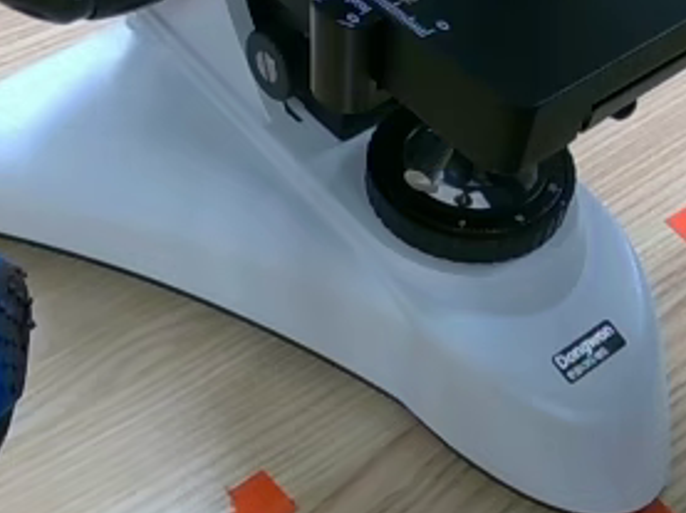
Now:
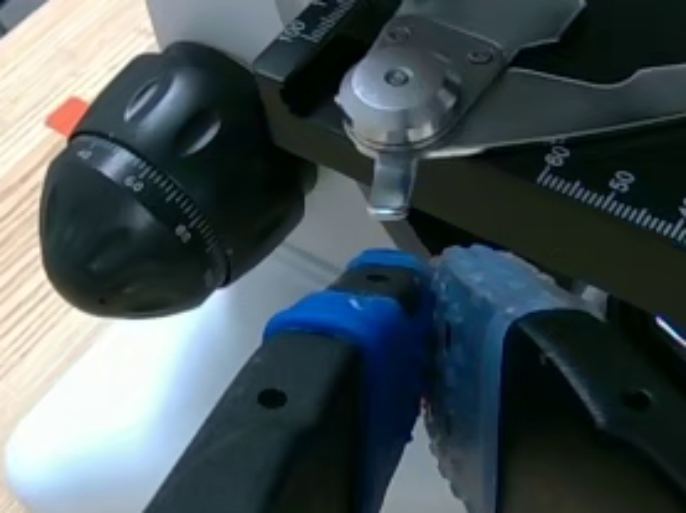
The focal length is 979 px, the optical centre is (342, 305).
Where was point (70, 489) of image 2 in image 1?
out of view
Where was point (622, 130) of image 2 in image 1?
out of view
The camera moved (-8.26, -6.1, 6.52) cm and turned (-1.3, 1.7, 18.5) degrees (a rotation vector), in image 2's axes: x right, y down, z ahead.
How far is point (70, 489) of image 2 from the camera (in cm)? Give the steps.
Match in image 1: out of view, so can't triangulate
Depth by eye ≈ 28.2 cm
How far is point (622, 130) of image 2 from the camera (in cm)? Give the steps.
Match in image 1: out of view, so can't triangulate
Depth by eye ≈ 13.6 cm
